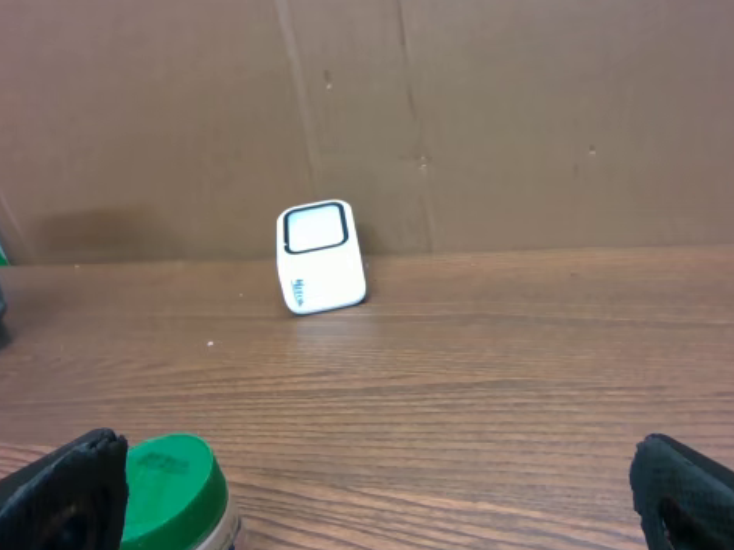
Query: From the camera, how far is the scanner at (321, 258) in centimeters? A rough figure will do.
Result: 54 cm
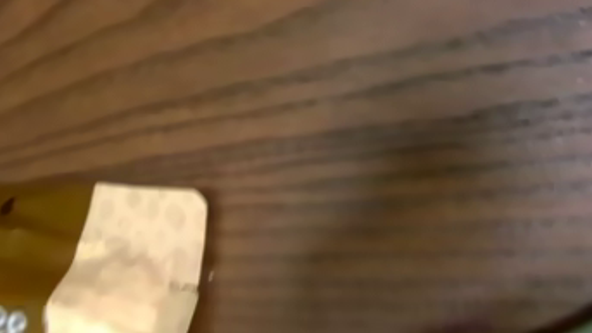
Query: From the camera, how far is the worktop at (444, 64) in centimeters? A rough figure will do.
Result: 16 cm
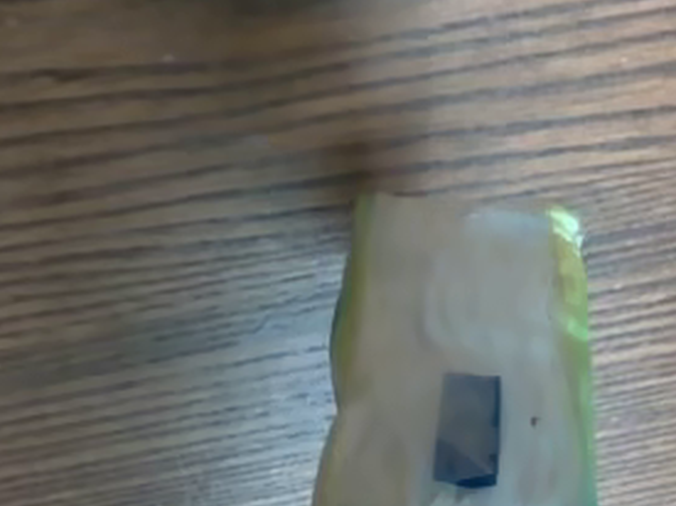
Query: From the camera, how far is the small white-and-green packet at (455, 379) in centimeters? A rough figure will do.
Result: 8 cm
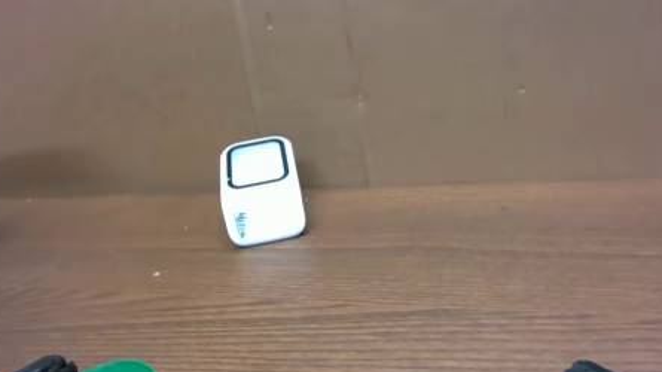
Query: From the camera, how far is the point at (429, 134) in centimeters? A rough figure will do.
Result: 61 cm
